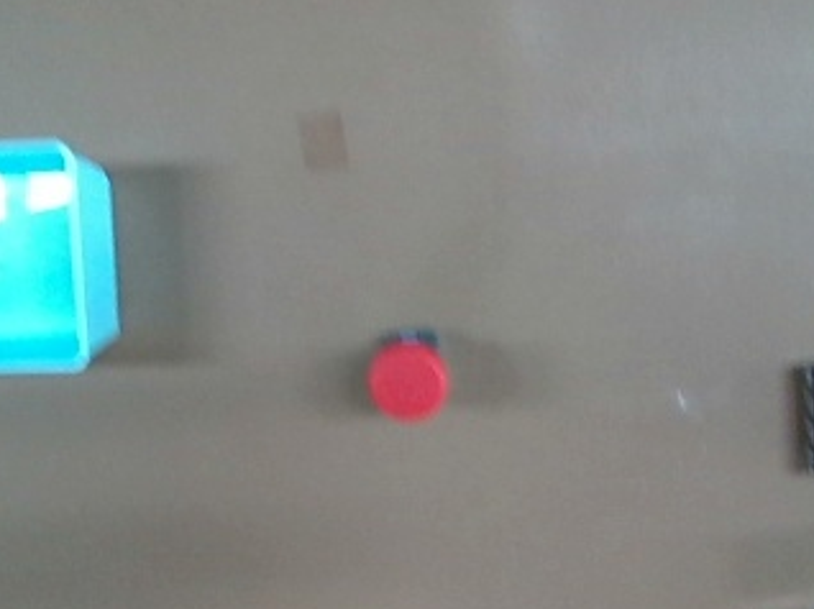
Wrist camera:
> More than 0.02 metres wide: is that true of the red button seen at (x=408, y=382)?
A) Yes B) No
A
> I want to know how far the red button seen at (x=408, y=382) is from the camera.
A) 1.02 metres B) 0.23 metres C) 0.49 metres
C
